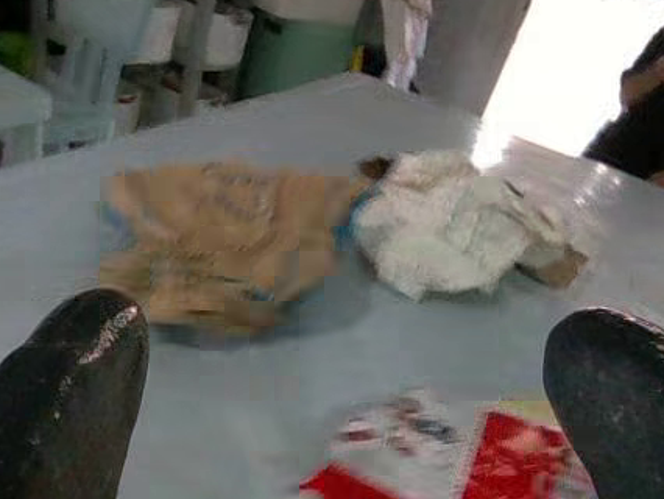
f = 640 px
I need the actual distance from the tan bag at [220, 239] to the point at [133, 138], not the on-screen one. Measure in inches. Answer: About 7.8 inches, straight-line.
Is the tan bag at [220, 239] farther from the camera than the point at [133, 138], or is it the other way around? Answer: I'd go with the point at [133, 138].
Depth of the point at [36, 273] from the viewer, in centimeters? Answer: The point at [36, 273] sits about 27.4 centimeters away.
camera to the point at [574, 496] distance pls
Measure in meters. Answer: Maybe 0.221 meters.
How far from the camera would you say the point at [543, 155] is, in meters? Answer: 0.795 meters from the camera.
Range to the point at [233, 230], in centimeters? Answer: 29.4 centimeters from the camera.
